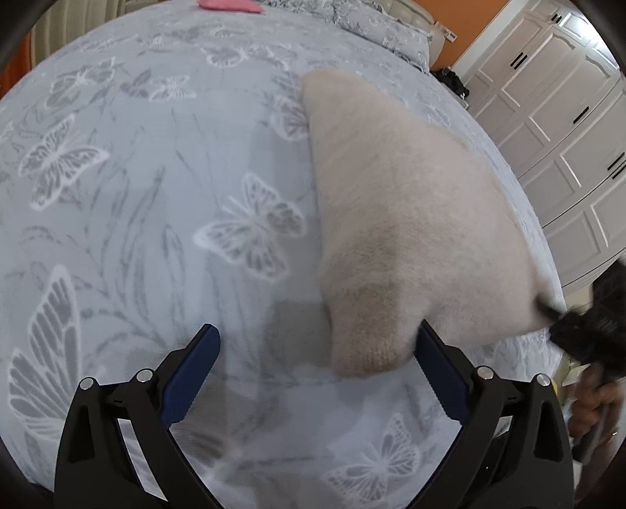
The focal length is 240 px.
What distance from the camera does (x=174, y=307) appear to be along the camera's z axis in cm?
10.5

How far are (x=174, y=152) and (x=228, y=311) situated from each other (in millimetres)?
122

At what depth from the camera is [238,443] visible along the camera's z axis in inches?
3.44

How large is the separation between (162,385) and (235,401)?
1.92 inches

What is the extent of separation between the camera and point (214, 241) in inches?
5.07

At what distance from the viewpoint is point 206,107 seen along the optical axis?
177 mm

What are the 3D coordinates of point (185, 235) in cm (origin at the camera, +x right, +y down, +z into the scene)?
(-7.1, -1.1, 12.3)

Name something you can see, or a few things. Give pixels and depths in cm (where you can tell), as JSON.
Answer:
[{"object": "grey butterfly-print bedspread", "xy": [137, 204], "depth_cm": 11.7}, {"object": "small cream knitted garment", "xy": [407, 219]}]

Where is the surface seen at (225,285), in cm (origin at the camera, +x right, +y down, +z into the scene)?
(-4.5, 1.6, 12.1)

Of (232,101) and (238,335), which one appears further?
(232,101)

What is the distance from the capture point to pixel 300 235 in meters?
0.154

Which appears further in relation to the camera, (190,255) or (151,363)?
(190,255)

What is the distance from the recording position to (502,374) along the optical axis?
18.0cm

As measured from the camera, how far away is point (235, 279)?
0.125 m

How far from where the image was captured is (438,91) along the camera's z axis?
81.8 centimetres

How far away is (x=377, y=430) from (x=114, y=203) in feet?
0.698

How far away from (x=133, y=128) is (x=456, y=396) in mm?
260
